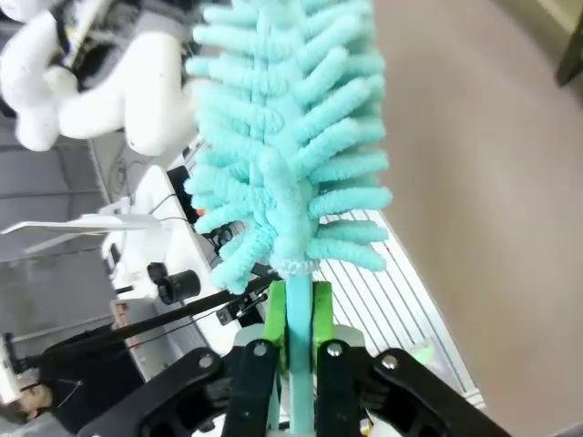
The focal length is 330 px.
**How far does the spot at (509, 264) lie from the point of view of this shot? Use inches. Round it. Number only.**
18

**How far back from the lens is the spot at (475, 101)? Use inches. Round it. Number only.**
18

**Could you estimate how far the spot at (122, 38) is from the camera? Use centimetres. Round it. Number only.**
170

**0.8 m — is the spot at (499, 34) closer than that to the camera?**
Yes

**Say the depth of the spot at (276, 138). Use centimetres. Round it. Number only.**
10

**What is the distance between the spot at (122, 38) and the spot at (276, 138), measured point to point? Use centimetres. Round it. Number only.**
227

